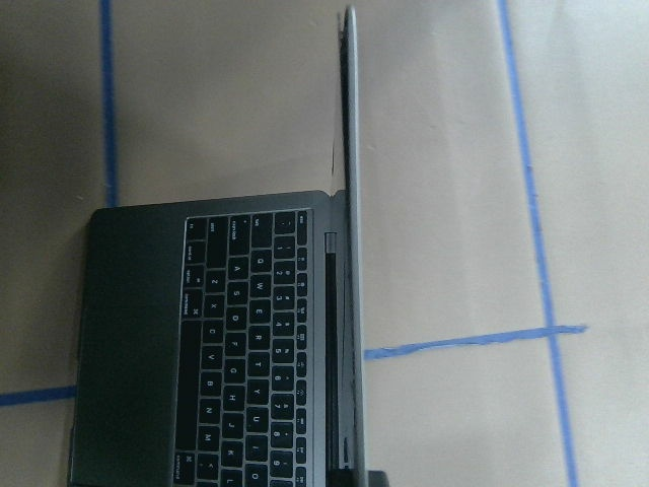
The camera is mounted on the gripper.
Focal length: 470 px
In this image, the surface at [515, 260] is behind the surface at [181, 226] by roughly 86 mm.
In this image, the surface at [503, 197] is behind the surface at [187, 471] by roughly 134 mm.
In this image, the surface at [149, 202] is behind the surface at [165, 398] by roughly 69 mm.
The estimated depth of the surface at [102, 136] from the camera is 418 mm.
